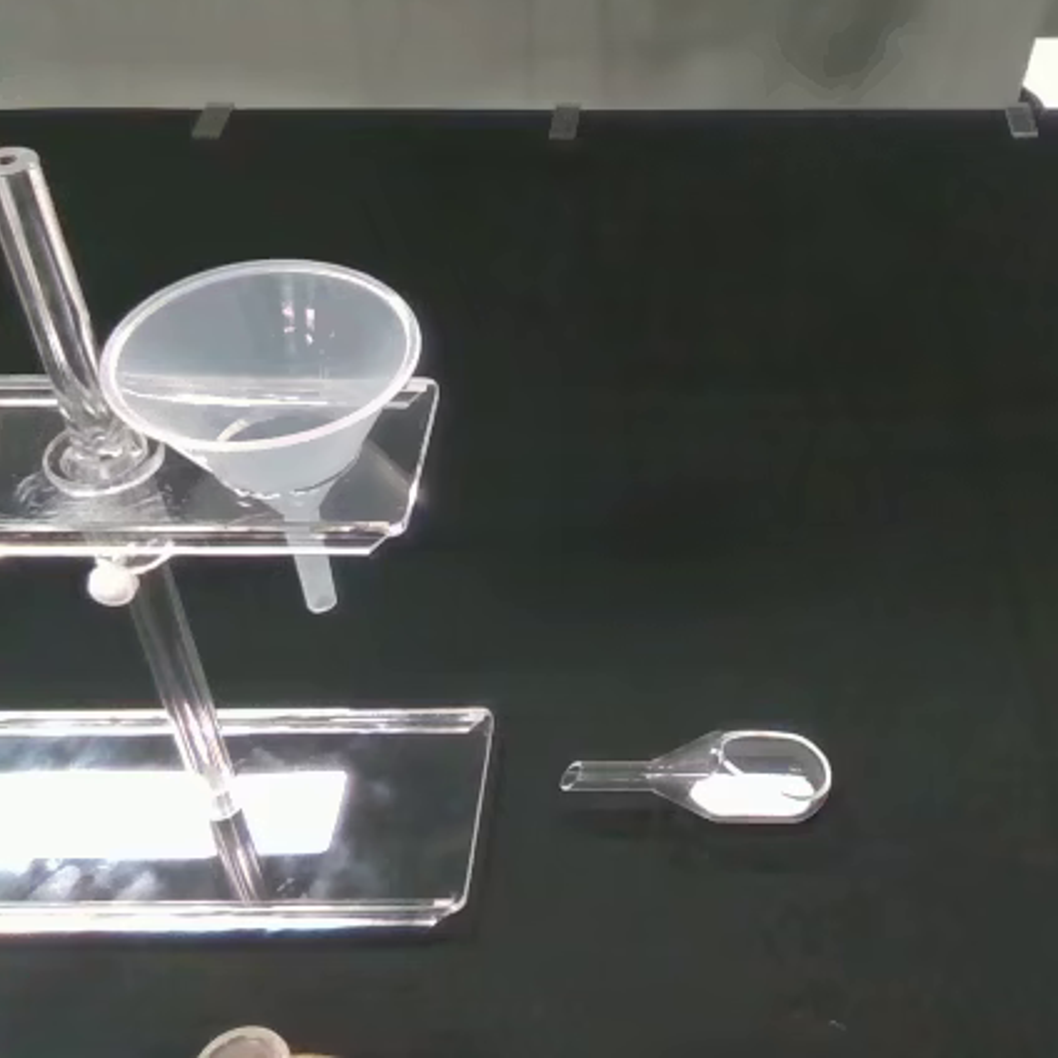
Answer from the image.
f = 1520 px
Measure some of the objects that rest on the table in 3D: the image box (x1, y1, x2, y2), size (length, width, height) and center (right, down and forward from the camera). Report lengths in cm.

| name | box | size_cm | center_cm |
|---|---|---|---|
| clear plastic scoop | [561, 731, 831, 823] | [10.4, 2.9, 1.8] | [6.6, 9.9, 60.4] |

